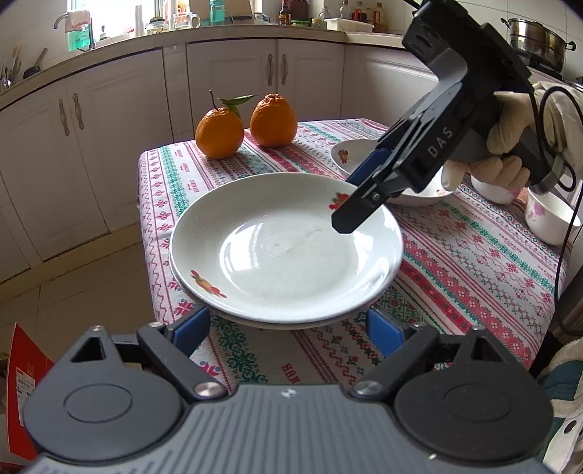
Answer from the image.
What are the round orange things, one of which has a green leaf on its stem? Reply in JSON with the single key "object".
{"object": "oranges"}
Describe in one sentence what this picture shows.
A black gripper reaches over white dishes on a striped tablecloth in a kitchen, with two orange fruits behind them and a second black gripper in the foreground.
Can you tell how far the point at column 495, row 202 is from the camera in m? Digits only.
0.339
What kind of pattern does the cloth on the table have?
Ornate patterned stripes
